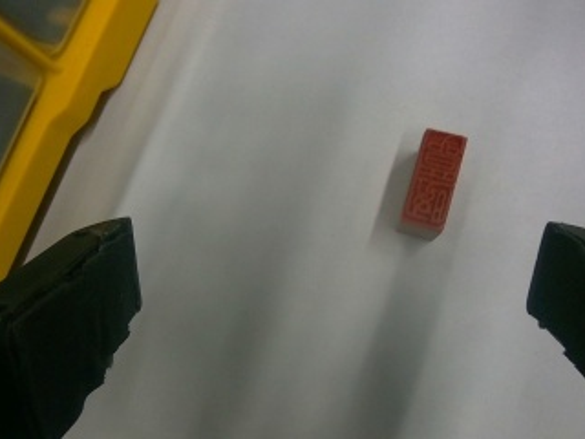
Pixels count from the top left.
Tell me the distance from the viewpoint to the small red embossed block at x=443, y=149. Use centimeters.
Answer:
Estimated at 13.9 cm.
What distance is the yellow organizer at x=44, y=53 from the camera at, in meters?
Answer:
Approximately 0.162 m.
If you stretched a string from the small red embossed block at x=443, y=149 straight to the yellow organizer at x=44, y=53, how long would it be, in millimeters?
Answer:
I get 163 mm.
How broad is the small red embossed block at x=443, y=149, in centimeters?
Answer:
Probably around 1.4 cm.
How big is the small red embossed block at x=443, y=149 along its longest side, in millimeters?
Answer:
Estimated 37 mm.
